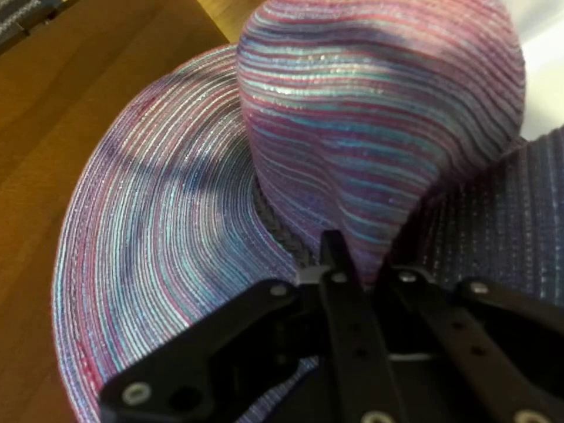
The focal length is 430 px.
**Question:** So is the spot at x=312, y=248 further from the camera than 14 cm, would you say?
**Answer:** Yes.

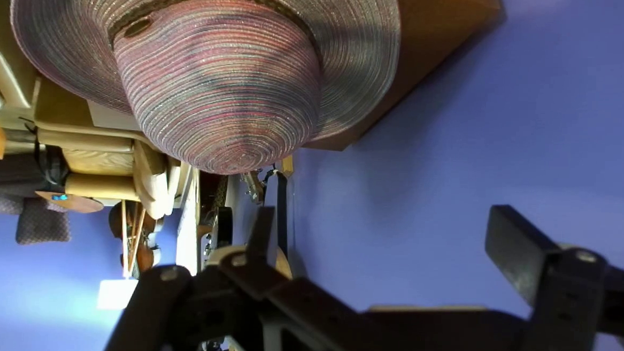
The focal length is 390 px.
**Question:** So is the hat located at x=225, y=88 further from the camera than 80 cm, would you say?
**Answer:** No.

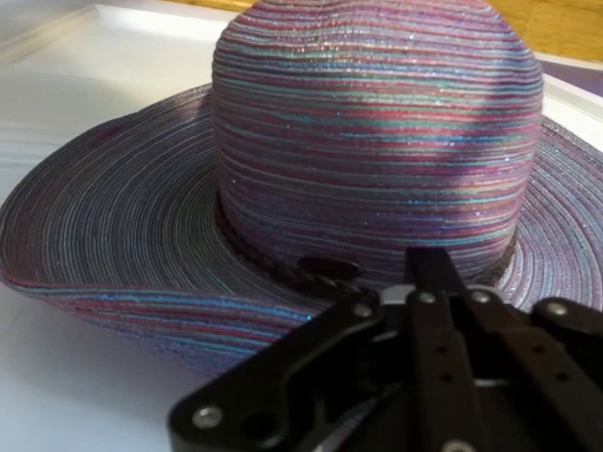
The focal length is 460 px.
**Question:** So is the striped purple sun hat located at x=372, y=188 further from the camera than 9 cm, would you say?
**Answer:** Yes.

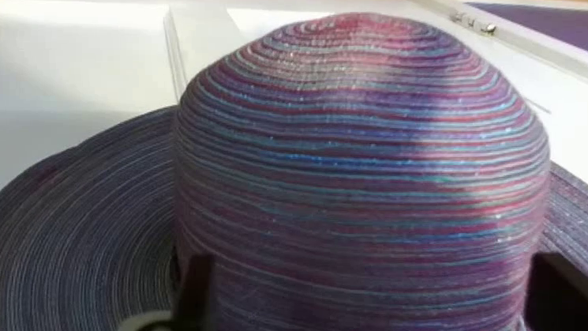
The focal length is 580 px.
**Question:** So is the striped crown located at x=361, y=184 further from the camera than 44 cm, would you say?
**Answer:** No.

